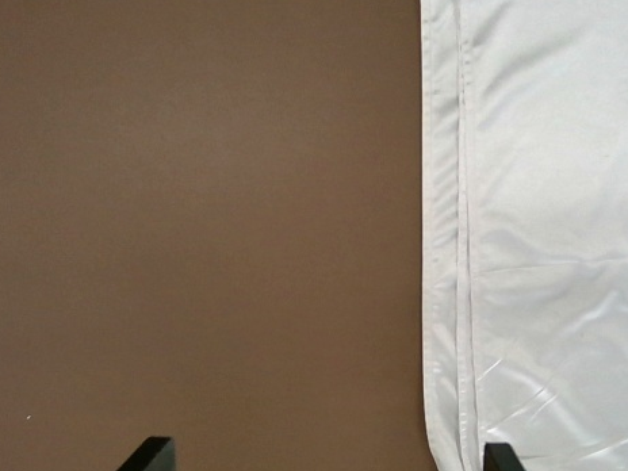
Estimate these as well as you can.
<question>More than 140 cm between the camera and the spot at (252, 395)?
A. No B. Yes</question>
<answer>A.</answer>
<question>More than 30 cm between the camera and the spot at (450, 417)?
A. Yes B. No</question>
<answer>A.</answer>
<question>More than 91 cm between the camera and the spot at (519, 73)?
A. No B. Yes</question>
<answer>A.</answer>
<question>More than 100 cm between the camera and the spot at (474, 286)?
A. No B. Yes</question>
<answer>A.</answer>
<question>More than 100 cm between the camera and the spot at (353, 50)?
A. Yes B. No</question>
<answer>B.</answer>
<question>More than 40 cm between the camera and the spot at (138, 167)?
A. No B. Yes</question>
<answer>B.</answer>
